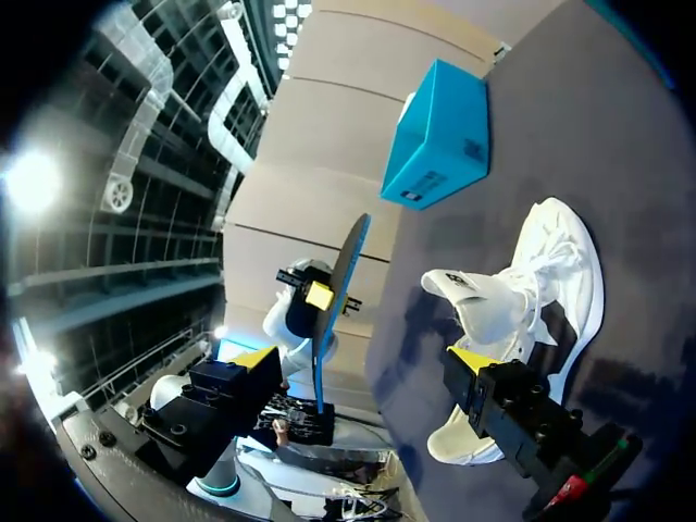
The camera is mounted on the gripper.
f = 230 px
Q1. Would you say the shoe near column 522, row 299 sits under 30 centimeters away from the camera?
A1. yes

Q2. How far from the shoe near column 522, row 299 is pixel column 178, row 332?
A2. 718.5 centimeters

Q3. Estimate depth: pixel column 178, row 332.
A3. 468.1 centimeters

